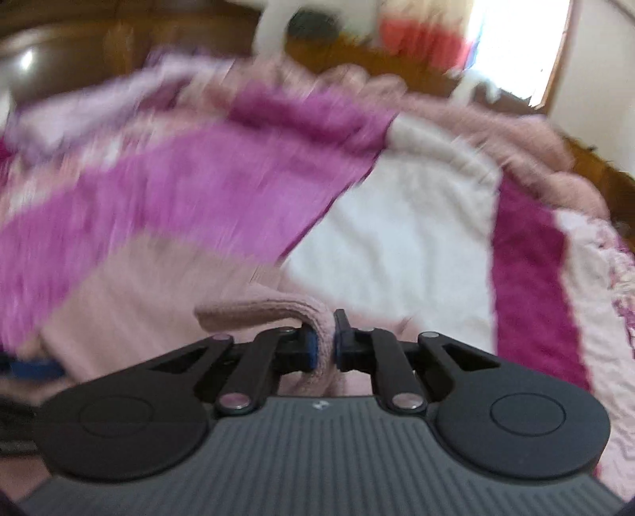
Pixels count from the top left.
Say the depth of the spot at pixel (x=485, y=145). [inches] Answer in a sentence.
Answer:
Measured from the camera, the spot at pixel (x=485, y=145) is 25.8 in away.
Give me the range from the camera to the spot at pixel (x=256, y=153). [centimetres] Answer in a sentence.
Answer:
From the viewpoint of this photo, the spot at pixel (x=256, y=153) is 58.4 cm away.
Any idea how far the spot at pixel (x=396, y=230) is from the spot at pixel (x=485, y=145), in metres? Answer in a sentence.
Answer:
The distance from the spot at pixel (x=396, y=230) to the spot at pixel (x=485, y=145) is 0.443 m.
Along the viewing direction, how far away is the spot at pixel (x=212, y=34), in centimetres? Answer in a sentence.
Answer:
In camera coordinates, the spot at pixel (x=212, y=34) has a depth of 125.4 cm.
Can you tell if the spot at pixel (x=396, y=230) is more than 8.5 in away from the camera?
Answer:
yes
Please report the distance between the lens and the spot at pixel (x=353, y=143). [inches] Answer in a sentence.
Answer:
The depth of the spot at pixel (x=353, y=143) is 25.4 in.
